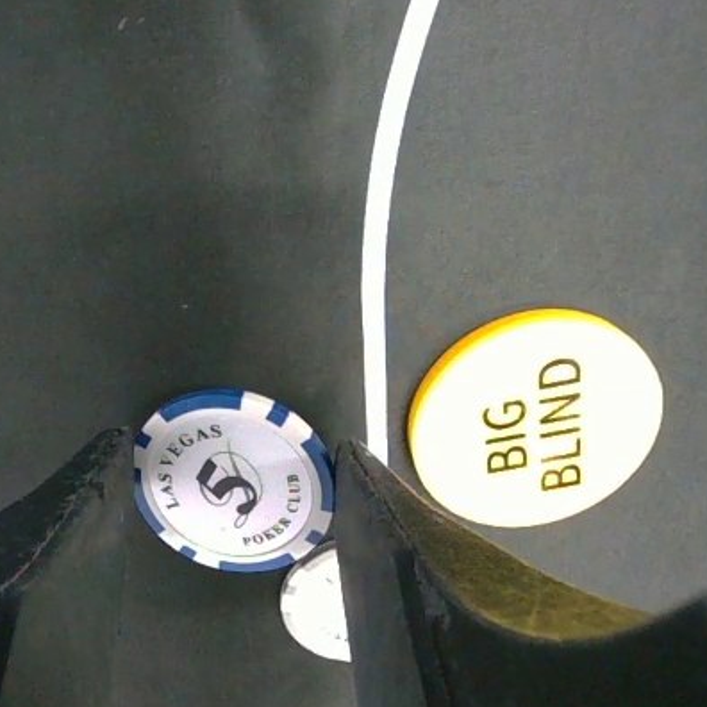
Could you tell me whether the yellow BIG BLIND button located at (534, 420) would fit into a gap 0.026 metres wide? No.
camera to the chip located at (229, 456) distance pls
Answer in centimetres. Approx. 14.2 centimetres.
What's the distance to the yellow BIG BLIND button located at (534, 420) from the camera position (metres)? Approx. 0.153 metres.
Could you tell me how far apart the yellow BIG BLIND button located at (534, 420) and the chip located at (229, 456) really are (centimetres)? Approx. 6.2 centimetres.
